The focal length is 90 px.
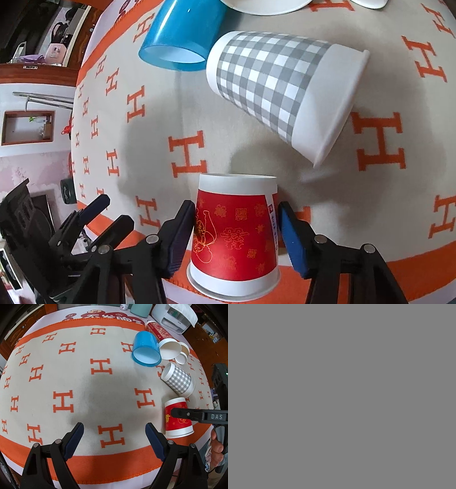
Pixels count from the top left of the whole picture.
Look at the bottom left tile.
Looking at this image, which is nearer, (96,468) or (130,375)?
(96,468)

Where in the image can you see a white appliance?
[172, 318]

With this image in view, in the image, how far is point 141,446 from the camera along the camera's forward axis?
16.8 centimetres

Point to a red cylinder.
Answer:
(158, 331)

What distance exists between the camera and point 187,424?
0.412 feet

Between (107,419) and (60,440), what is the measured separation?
0.345 feet

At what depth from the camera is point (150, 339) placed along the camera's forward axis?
17.4cm

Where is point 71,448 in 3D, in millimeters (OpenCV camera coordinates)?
(-44, 51, 75)

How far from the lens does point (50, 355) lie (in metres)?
0.17

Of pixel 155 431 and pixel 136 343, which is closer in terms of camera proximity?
pixel 155 431

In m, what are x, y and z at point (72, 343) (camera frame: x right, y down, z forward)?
(-0.119, -0.163, 0.194)

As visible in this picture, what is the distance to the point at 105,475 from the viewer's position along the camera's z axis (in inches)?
5.46

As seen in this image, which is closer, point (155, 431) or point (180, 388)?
point (155, 431)

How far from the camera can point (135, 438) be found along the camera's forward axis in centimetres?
17.0

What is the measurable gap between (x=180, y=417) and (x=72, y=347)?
30.6cm

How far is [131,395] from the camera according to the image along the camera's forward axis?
190 mm

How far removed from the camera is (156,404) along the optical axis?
19.7 centimetres

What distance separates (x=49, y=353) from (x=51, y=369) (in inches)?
2.67

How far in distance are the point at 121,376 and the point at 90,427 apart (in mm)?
129
